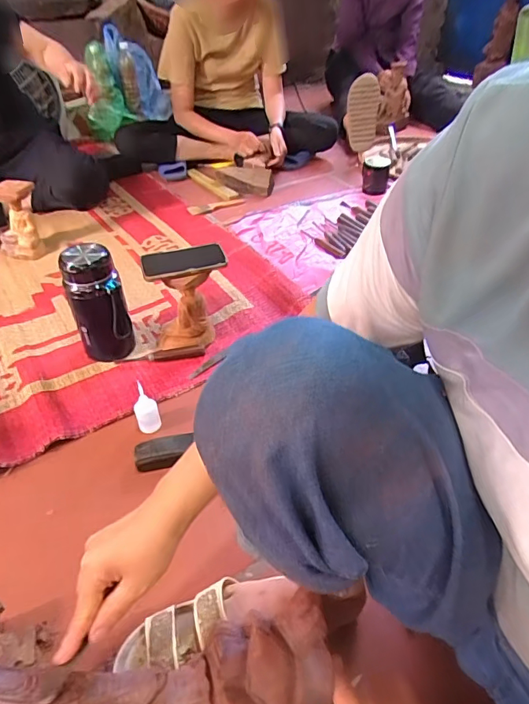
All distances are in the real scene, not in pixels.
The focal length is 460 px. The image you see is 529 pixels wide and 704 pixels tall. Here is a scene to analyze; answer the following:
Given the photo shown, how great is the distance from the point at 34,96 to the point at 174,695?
1.778m

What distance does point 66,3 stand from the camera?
1.622 meters

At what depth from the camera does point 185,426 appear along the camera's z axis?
75.5cm

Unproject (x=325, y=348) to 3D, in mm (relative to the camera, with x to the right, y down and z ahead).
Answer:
(30, -2, 224)

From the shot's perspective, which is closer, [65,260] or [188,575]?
[188,575]

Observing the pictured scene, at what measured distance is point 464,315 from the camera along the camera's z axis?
25.8 cm

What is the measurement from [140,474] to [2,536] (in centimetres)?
19.5

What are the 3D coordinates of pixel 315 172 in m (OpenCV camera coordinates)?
(0.175, -0.618, 1.582)

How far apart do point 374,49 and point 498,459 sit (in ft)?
7.152

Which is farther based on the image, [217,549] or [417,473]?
[217,549]

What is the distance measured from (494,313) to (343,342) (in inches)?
3.29

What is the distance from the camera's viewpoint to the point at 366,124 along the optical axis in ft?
5.319

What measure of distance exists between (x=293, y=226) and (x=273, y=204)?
0.251m

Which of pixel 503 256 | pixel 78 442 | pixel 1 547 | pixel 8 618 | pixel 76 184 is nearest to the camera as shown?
pixel 503 256

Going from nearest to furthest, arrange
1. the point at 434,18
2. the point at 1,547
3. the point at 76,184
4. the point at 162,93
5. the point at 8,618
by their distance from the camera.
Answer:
the point at 8,618 → the point at 1,547 → the point at 76,184 → the point at 162,93 → the point at 434,18

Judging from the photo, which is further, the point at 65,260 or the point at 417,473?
the point at 65,260

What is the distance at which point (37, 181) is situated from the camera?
1213 millimetres

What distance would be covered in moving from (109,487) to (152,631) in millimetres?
235

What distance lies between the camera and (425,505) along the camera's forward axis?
246 millimetres

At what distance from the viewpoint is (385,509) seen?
0.765ft

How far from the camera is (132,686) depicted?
0.387m

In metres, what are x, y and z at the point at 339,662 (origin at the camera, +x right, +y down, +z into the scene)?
(0.064, 0.265, 0.385)

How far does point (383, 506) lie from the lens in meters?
0.233
